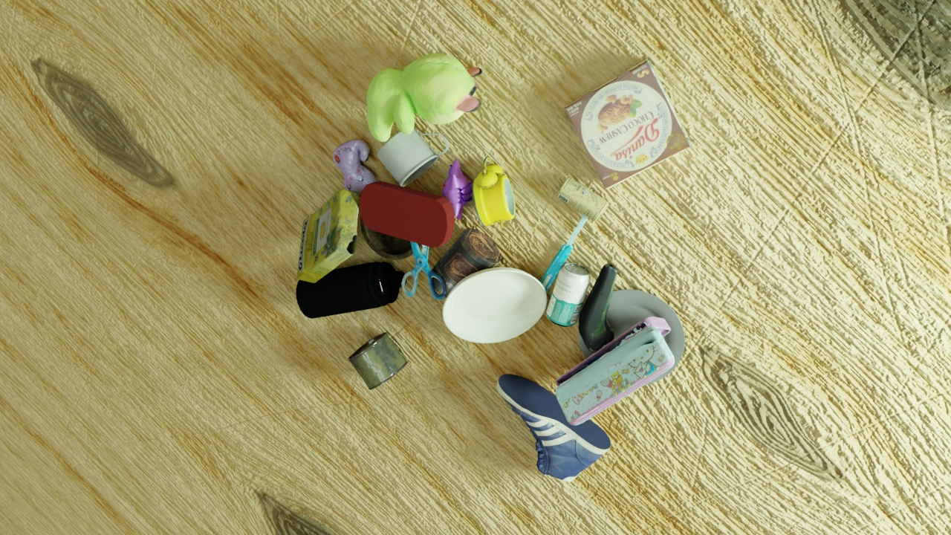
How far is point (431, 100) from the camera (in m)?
1.033
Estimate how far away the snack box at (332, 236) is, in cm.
120.7
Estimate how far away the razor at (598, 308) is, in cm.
114.0
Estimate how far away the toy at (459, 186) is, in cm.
114.6
